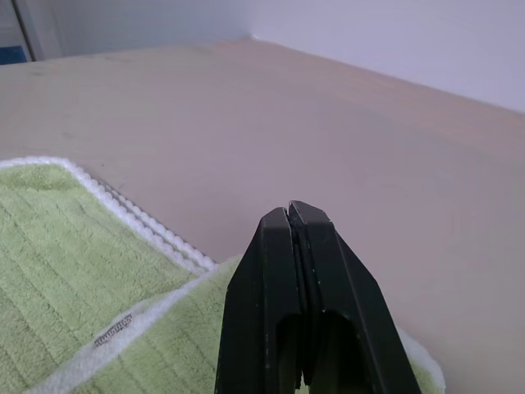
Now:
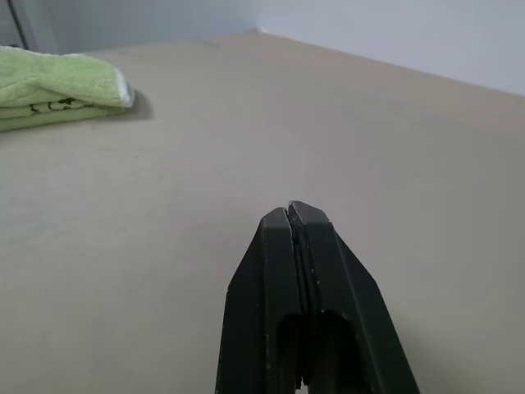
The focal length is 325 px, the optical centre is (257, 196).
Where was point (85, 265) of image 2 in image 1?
[28, 282]
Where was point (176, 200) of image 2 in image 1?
[134, 215]
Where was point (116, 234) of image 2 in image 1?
[66, 249]
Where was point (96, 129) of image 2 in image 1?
[69, 138]
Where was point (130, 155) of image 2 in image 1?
[98, 166]
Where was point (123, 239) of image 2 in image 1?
[71, 254]
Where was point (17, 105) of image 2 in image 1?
out of view
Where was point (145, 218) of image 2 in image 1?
[98, 233]
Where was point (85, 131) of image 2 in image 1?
[58, 140]
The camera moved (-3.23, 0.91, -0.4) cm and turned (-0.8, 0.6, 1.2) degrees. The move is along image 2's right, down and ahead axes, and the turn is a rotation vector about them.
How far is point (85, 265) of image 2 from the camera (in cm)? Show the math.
Same point in image 1: (28, 282)
Lens distortion: small
Without the rotation = (28, 282) rotated by (0.8, -0.6, -1.2) degrees = (26, 283)
Shift in x = 26 − 85 = -59 px
Pixels from centre = 26 − 257 = -231 px
Depth = (focal length × move right − pixels from centre × move ahead) ÷ shift = (325 × (-3.23) − (-231) × (-0.4)) ÷ (-59) = (-1049.75 − 92.4) ÷ (-59) = -1142.15 ÷ (-59) = 19.4 cm
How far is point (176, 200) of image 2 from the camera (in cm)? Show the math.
Same point in image 1: (134, 215)
Lens distortion: small
Without the rotation = (134, 215) rotated by (0.8, -0.6, -1.2) degrees = (131, 213)
Shift in x = 131 − 176 = -45 px
Pixels from centre = 131 − 257 = -126 px
Depth = (focal length × move right − pixels from centre × move ahead) ÷ shift = (325 × (-3.23) − (-126) × (-0.4)) ÷ (-45) = (-1049.75 − 50.4) ÷ (-45) = -1100.15 ÷ (-45) = 24.4 cm
